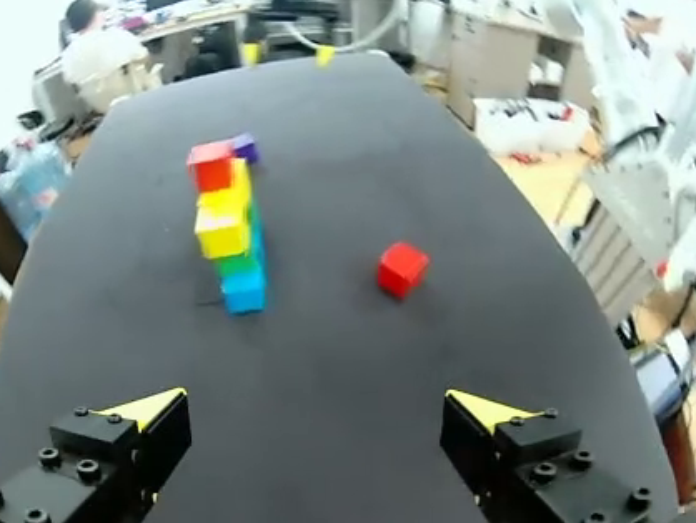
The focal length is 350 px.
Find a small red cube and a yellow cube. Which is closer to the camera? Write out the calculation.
Small red cube: at (403, 263), depth ≈ 29.9 cm
Yellow cube: at (222, 230), depth ≈ 25.5 cm
Depths: 25.5 < 29.9
Answer: yellow cube
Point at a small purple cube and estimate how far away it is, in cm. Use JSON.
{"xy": [243, 147], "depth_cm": 43.8}
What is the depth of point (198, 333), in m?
0.300
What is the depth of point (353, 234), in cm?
36.4
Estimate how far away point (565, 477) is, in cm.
5.1
